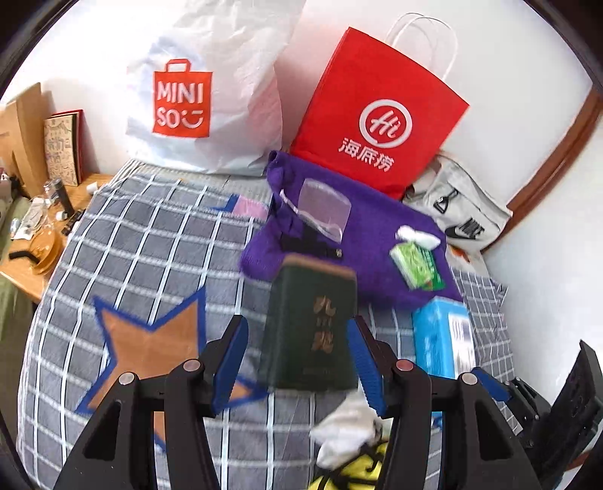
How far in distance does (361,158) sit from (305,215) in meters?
0.150

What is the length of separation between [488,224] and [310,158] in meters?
0.455

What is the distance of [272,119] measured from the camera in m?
0.274

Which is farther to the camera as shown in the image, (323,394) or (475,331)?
(475,331)

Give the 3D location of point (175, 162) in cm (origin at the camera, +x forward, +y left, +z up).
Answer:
(28.2, 17.9, 14.5)

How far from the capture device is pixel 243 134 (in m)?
0.251

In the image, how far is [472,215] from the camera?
15.59 inches

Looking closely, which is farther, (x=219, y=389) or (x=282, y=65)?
(x=282, y=65)

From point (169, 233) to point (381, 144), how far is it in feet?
1.096

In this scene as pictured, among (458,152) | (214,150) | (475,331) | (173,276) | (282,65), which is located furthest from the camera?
(458,152)

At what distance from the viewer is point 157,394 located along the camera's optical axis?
0.062 metres

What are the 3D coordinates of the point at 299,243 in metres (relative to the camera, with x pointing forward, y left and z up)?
(0.292, -0.002, 0.023)

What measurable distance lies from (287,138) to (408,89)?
0.240 meters

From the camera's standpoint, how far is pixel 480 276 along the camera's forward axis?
471 mm

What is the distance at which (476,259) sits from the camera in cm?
51.8

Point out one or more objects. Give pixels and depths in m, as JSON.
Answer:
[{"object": "dark green book", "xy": [310, 323], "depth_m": 0.185}, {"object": "red paper bag", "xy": [377, 120], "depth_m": 0.285}, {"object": "checked bedspread", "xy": [150, 241], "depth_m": 0.231}]

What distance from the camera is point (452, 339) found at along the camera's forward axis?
239 mm

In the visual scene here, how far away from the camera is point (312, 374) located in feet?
0.534
